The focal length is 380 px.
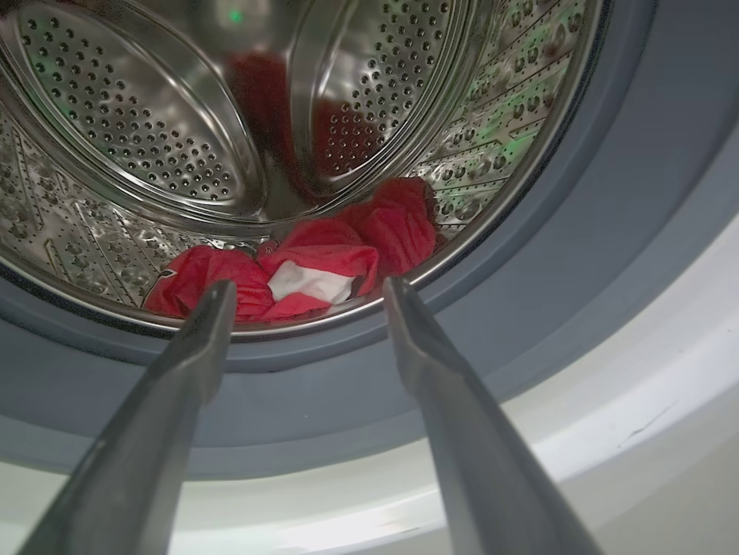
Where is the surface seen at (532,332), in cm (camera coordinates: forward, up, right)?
(18.3, -2.5, 7.3)

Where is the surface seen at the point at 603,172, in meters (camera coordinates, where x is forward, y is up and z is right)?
(0.174, 0.045, 0.100)

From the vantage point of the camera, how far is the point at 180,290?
0.988 feet

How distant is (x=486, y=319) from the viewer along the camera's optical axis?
20.2cm

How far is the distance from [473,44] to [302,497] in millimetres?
470

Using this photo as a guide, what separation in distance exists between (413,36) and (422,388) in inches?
18.50

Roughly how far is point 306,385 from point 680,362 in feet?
0.635

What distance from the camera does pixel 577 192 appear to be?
18.6cm

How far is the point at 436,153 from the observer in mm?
479

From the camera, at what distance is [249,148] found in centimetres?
46.5

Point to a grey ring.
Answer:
(636, 232)

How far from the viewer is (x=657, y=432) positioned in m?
0.222

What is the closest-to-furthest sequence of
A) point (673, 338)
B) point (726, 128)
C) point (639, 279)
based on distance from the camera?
1. point (726, 128)
2. point (639, 279)
3. point (673, 338)

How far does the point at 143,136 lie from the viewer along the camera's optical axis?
16.22 inches

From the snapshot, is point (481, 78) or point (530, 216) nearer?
point (530, 216)

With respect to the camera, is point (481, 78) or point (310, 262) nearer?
point (310, 262)

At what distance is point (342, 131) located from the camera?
48.9 cm

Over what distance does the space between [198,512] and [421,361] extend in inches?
8.49
